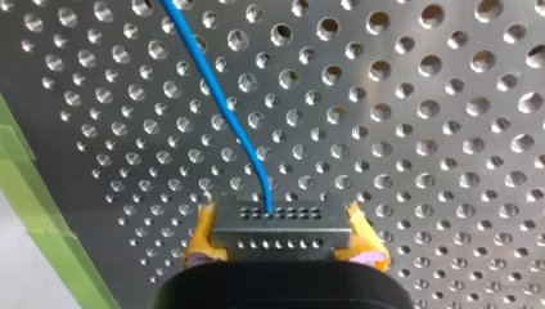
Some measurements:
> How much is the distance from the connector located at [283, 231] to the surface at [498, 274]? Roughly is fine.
About 17 centimetres.
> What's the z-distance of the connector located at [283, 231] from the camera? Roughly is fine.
About 11 centimetres.
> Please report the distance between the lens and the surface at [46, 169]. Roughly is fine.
About 25 centimetres.
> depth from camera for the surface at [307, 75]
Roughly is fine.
About 17 centimetres.
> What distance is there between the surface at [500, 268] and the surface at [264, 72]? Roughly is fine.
About 17 centimetres.
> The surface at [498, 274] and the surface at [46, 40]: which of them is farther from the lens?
The surface at [498, 274].
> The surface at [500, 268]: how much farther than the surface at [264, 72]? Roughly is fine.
About 4 centimetres.
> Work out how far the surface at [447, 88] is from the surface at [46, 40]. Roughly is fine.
About 19 centimetres.
